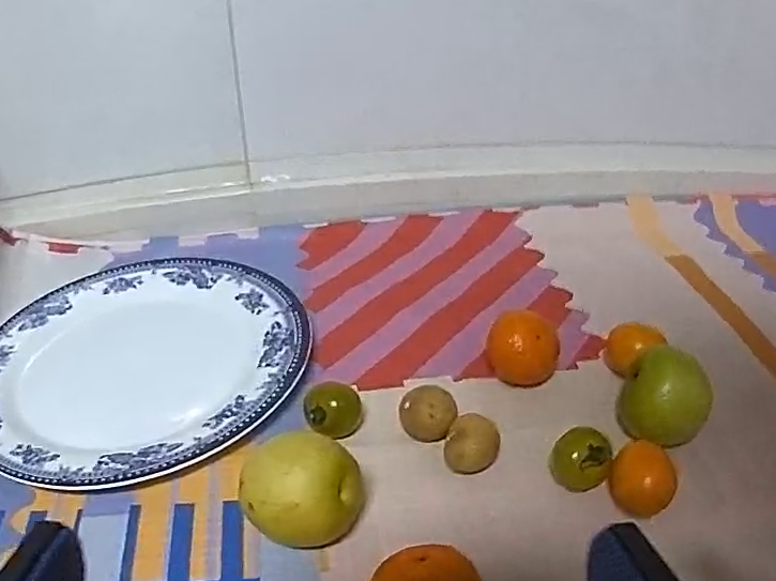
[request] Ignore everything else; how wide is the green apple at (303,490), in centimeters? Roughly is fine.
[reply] 5 centimeters
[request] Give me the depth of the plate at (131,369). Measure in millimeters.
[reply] 386 millimeters
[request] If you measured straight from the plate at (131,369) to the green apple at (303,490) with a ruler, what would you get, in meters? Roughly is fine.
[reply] 0.18 meters
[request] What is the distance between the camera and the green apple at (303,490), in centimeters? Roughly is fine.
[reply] 25 centimeters
